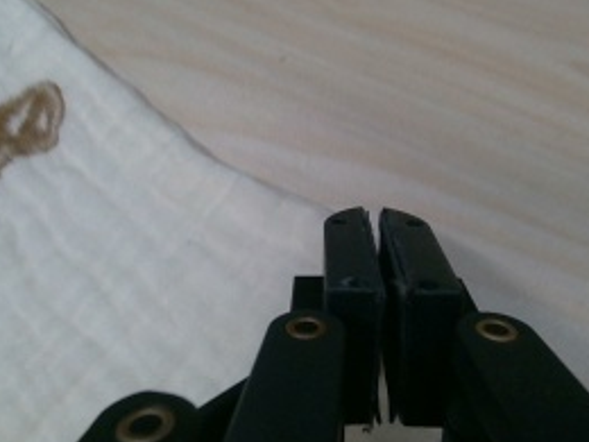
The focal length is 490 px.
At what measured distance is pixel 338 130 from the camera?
0.14 meters

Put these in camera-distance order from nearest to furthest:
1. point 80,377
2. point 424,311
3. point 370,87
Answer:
point 424,311, point 80,377, point 370,87

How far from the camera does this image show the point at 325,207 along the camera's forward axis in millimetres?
129

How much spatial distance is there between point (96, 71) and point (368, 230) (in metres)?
0.12

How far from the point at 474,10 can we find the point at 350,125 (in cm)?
6.0

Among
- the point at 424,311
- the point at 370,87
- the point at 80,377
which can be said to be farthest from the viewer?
the point at 370,87

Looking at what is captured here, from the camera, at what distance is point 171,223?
133mm

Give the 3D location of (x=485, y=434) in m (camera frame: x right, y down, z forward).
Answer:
(0.024, 0.027, 0.061)

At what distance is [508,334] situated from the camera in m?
0.07

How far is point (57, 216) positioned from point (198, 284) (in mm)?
47

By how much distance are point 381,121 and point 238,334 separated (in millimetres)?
70

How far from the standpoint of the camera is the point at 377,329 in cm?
7.6

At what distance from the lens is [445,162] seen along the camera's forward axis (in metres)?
0.13

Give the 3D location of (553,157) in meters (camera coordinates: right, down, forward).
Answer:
(0.069, -0.017, 0.126)

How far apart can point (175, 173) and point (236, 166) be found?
0.057 ft

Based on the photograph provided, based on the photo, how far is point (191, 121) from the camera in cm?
14.9

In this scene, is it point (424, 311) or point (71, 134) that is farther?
point (71, 134)

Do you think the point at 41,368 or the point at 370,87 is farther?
the point at 370,87

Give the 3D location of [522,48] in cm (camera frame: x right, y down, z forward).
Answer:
(6.9, -5.2, 14.4)

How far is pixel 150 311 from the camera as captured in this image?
12.3cm

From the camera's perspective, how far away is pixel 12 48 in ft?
0.57

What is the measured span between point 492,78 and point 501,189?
0.124 ft
